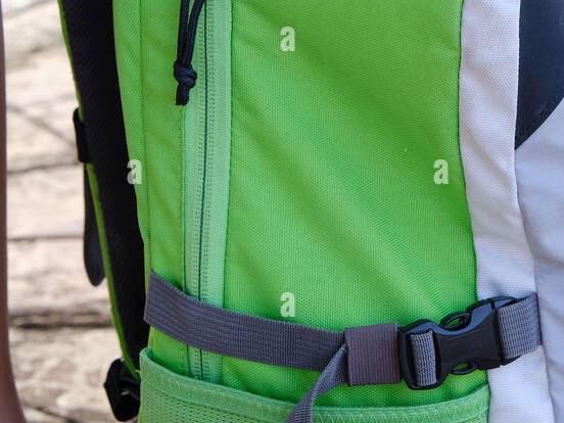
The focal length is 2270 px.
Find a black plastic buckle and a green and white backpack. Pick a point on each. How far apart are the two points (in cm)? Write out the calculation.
Black plastic buckle: pixel (458, 341), depth ≈ 108.5 cm
Green and white backpack: pixel (407, 152), depth ≈ 109.2 cm
Gap across the image ≈ 9.3 cm
Depth gap = 109.2 - 108.5 = 0.7 cm
Straight-line distance = √(gap across the image² + depth gap²) = √(9.3² + 0.7²) = 9.3 cm
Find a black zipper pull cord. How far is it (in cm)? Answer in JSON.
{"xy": [189, 32], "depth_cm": 108.4}
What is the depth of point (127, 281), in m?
1.248
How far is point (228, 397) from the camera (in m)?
1.094
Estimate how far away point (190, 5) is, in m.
1.090
